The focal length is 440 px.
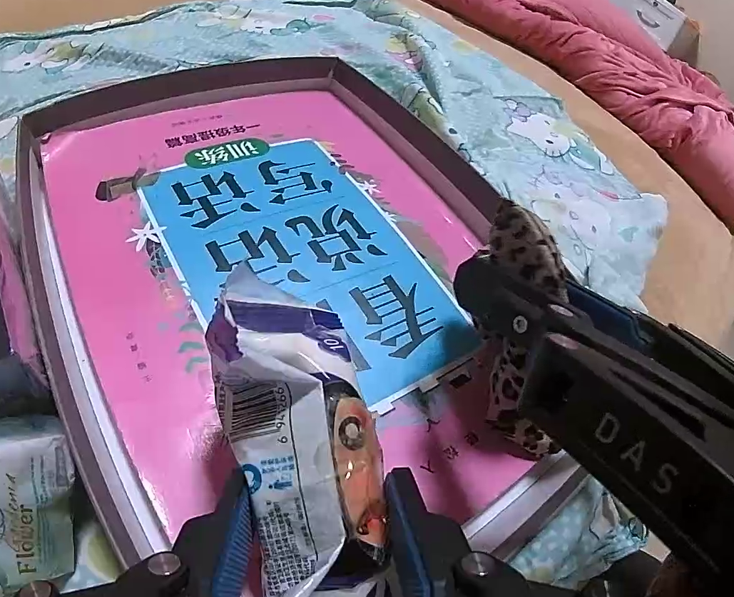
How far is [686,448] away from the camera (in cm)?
5.7

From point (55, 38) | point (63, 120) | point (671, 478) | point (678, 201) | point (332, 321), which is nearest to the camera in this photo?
point (671, 478)

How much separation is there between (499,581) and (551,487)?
0.356 ft

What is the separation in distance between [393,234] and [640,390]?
0.17 meters

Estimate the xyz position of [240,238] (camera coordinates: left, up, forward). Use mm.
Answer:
(59, 29, 200)

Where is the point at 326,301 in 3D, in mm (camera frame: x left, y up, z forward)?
(18, -1, 191)

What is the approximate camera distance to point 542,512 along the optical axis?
0.14 meters

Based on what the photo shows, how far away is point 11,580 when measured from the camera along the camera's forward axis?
0.08m

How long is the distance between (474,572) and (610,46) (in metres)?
0.78

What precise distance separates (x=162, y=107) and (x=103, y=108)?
0.04 m

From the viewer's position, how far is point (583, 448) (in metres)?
0.07

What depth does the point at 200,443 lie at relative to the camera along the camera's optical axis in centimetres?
14.0

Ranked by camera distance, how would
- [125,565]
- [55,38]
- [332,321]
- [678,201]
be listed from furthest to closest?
[678,201] > [55,38] > [332,321] > [125,565]

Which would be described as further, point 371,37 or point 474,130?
point 371,37

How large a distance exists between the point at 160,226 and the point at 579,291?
185mm

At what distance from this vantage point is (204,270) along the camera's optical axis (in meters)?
0.18

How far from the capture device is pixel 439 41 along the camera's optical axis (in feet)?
1.46

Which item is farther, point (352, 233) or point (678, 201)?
point (678, 201)

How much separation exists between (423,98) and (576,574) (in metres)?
0.31

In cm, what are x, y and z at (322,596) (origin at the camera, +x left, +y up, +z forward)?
(1.0, -7.2, 8.8)

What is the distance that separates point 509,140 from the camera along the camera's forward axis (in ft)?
1.14

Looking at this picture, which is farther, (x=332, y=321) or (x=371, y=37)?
(x=371, y=37)

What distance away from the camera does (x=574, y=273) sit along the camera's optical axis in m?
0.26
